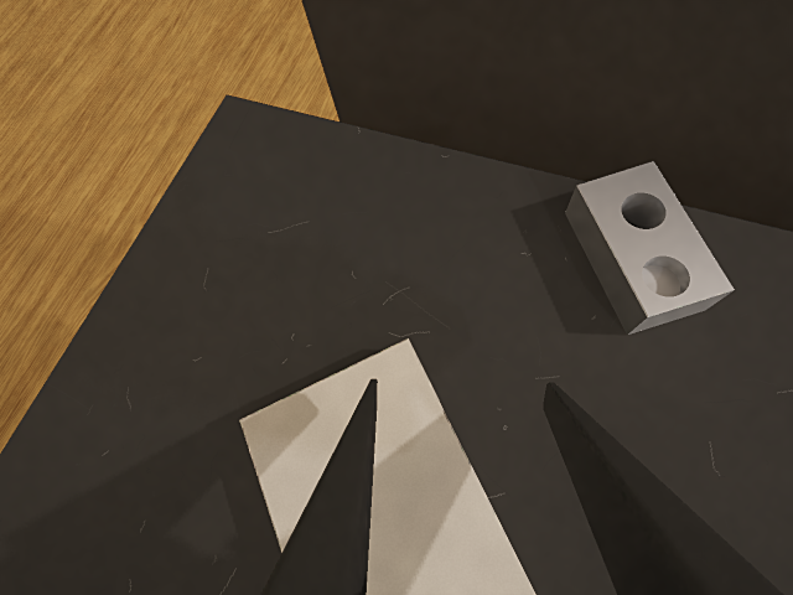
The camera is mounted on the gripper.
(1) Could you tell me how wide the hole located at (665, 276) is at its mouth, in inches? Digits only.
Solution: 0.8
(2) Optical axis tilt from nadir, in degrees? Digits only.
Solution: 22
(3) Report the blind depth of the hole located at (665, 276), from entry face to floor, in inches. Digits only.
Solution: 0.4
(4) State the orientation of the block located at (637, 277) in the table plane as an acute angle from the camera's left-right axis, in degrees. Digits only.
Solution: 74
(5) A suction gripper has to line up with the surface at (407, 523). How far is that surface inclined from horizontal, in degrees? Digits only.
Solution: 0
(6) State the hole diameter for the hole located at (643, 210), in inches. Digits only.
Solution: 0.8
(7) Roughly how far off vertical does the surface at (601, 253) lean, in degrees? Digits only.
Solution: 0
